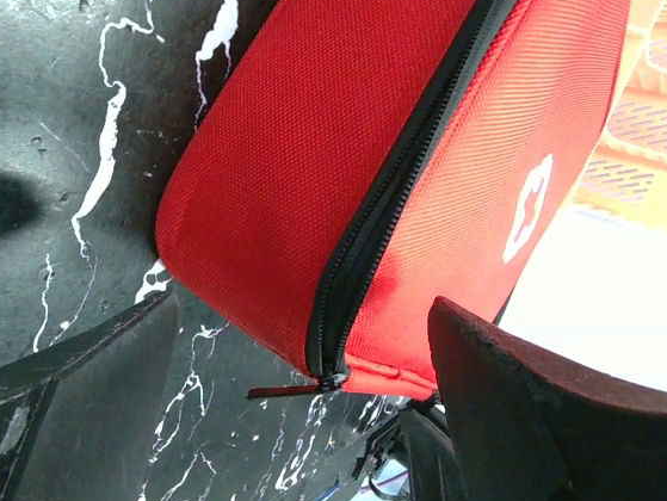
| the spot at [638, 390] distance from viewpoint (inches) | 3.0 |
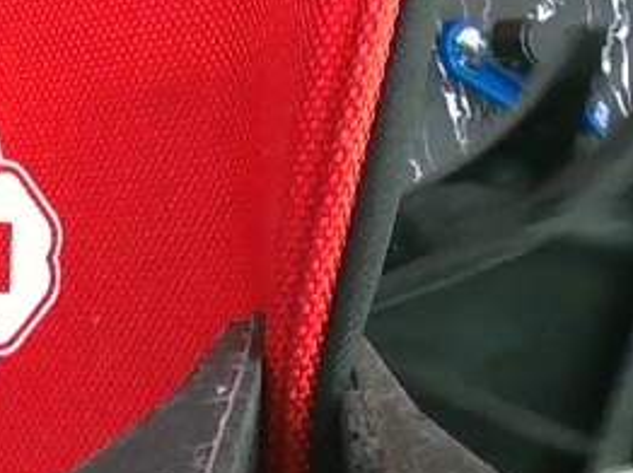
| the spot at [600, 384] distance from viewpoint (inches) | 7.0 |
